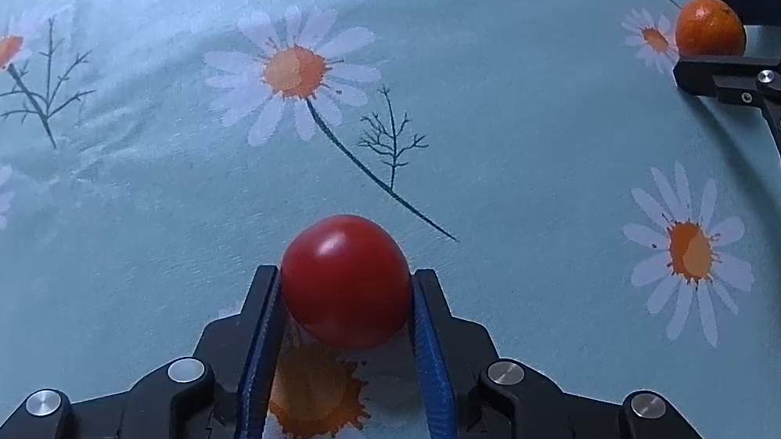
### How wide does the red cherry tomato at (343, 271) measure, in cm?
3.2 centimetres

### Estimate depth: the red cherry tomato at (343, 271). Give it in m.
0.104 metres

